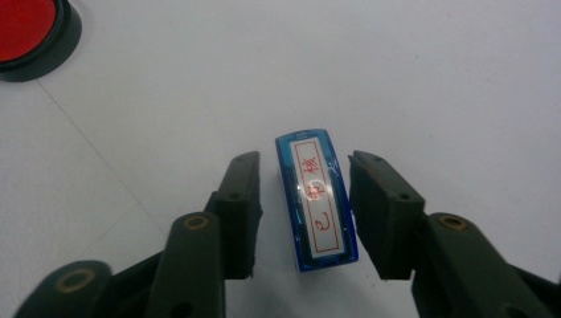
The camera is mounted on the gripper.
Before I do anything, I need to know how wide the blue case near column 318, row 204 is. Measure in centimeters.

1.9 centimeters.

